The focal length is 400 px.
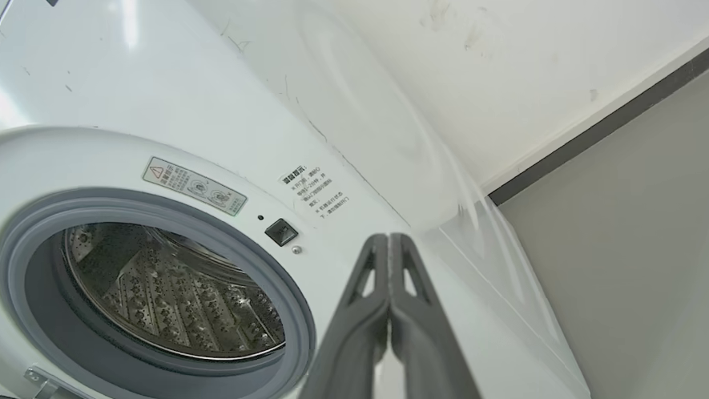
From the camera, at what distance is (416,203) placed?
0.39 m

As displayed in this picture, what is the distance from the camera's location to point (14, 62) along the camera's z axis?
292 mm

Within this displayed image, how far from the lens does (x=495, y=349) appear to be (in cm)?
39.7

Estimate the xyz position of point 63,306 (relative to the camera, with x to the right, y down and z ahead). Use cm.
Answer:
(-36.6, 13.5, 50.5)

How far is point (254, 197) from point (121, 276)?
46.3 centimetres

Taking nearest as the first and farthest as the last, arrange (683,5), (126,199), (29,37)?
(29,37) < (126,199) < (683,5)

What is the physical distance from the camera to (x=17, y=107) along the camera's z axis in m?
0.31

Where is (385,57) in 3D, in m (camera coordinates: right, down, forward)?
(0.069, -0.308, 0.870)

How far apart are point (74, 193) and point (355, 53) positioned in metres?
0.43

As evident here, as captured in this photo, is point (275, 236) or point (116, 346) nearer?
point (275, 236)

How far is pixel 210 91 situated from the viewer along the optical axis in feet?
0.94

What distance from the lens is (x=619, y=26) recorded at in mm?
767

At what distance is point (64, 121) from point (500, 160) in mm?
853

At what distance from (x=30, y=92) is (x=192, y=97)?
12.3 cm

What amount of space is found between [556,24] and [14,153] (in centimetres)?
88.3

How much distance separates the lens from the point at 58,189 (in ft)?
1.19

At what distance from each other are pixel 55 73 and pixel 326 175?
0.20 meters

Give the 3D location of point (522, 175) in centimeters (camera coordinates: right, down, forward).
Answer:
(41.4, -5.9, 94.5)

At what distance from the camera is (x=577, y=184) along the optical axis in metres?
0.83

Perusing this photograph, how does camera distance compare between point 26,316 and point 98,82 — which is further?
point 26,316

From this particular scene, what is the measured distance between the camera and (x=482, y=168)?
37.73 inches

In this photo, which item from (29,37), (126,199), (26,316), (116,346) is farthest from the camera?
(116,346)

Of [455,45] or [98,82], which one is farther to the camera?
[455,45]
